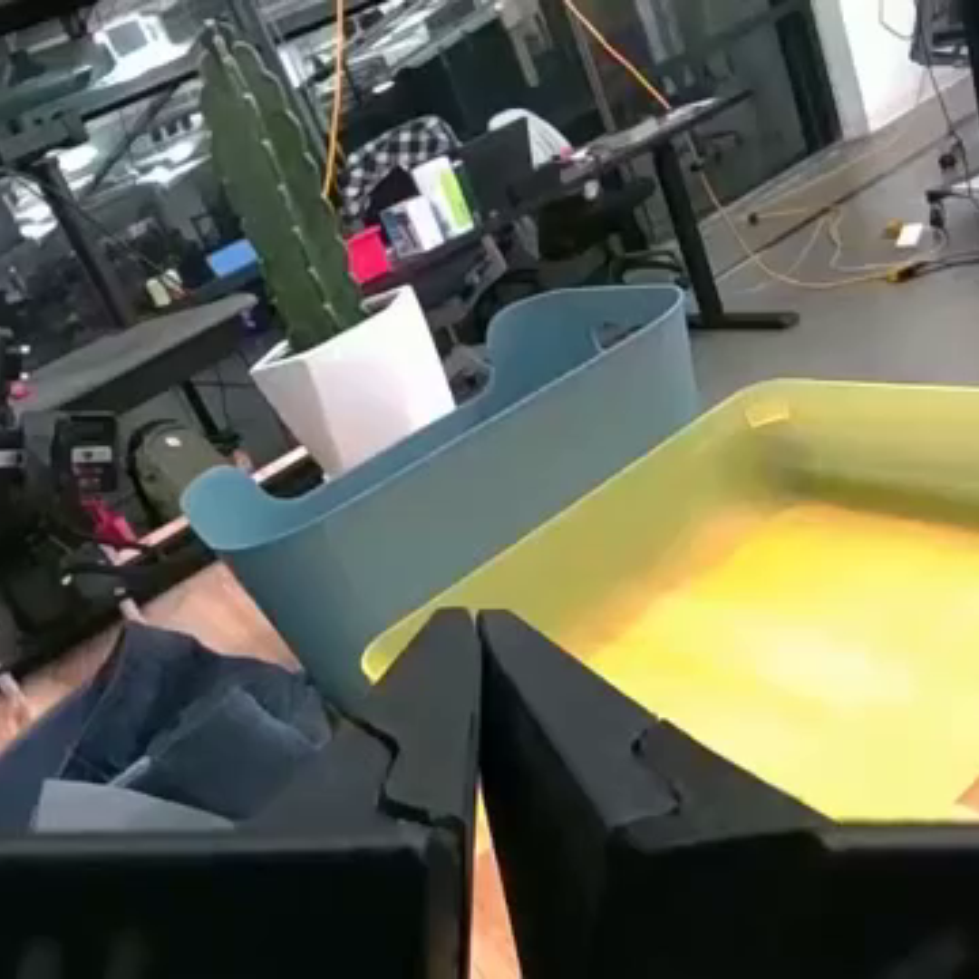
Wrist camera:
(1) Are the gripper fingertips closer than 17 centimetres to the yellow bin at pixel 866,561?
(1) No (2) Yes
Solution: (1) No
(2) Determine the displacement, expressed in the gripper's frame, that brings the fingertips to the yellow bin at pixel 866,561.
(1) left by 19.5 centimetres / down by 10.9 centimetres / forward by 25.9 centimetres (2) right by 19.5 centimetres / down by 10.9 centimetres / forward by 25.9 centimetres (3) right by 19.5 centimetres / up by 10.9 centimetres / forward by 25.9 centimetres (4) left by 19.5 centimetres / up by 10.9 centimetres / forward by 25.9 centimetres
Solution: (2) right by 19.5 centimetres / down by 10.9 centimetres / forward by 25.9 centimetres
